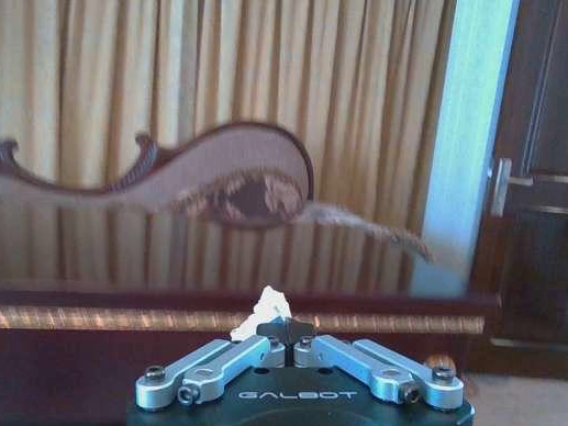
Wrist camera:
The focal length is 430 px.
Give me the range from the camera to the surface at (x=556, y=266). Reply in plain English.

The estimated depth of the surface at (x=556, y=266) from the camera is 1.99 m.

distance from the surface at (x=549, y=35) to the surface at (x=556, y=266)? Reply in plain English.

The surface at (x=549, y=35) and the surface at (x=556, y=266) are 1.00 m apart.

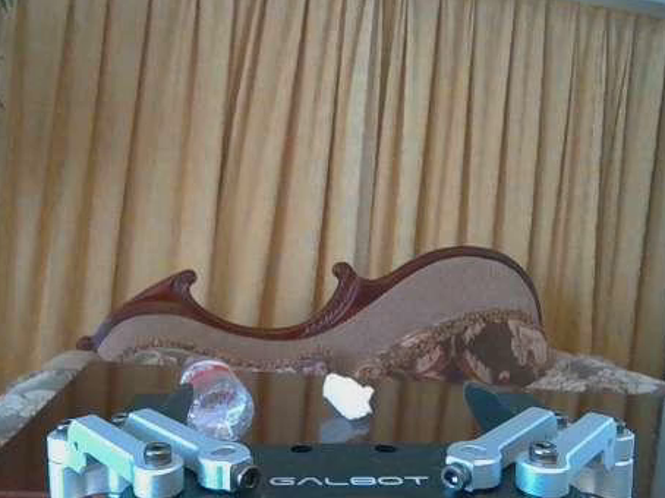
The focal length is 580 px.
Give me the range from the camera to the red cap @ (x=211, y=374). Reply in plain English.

The estimated depth of the red cap @ (x=211, y=374) from the camera is 0.59 m.

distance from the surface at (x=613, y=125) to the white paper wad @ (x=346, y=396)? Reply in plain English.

The surface at (x=613, y=125) and the white paper wad @ (x=346, y=396) are 2.84 m apart.

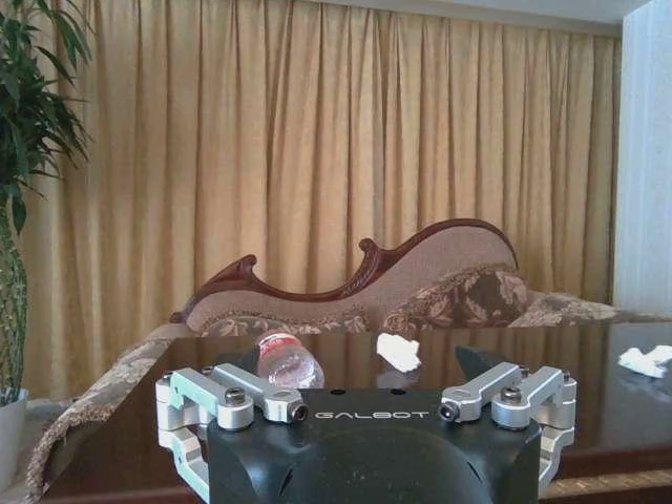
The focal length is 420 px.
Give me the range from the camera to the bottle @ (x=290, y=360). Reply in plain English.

The estimated depth of the bottle @ (x=290, y=360) from the camera is 0.44 m.

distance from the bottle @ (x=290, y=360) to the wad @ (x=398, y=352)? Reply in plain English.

The bottle @ (x=290, y=360) and the wad @ (x=398, y=352) are 0.20 m apart.

